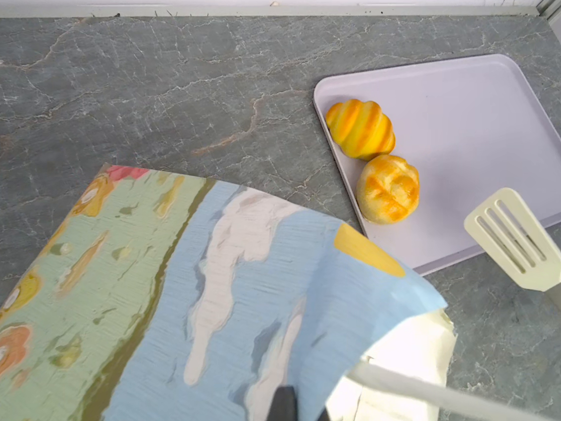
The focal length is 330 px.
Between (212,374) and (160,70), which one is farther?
(160,70)

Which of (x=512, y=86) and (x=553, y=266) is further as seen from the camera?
(x=512, y=86)

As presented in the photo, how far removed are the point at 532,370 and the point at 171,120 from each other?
1.677ft

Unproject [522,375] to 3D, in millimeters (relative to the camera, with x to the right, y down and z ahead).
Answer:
(286, 182, 381)

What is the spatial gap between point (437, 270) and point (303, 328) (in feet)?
1.129

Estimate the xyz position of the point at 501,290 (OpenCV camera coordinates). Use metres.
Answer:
(0.281, 0.096, 0.413)

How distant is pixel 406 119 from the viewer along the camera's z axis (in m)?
0.469

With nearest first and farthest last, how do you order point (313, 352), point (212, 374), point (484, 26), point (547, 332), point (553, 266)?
point (313, 352) < point (212, 374) < point (553, 266) < point (547, 332) < point (484, 26)

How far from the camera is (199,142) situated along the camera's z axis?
399 millimetres

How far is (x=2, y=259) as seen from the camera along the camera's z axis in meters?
0.319

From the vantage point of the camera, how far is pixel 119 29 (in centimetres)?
42.8

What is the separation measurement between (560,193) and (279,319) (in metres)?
0.541

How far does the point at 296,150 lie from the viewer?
16.57 inches

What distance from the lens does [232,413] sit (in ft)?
0.442

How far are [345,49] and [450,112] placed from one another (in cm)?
17.8

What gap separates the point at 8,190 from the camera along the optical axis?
34.0cm

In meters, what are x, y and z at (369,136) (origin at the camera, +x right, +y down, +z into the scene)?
(0.106, -0.081, 0.397)

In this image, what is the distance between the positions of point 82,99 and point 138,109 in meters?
0.061

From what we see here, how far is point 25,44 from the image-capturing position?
396mm

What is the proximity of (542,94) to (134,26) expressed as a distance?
25.40 inches

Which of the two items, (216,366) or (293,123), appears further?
(293,123)

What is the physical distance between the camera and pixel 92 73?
0.401m

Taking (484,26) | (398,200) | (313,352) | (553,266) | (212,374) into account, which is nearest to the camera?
(313,352)
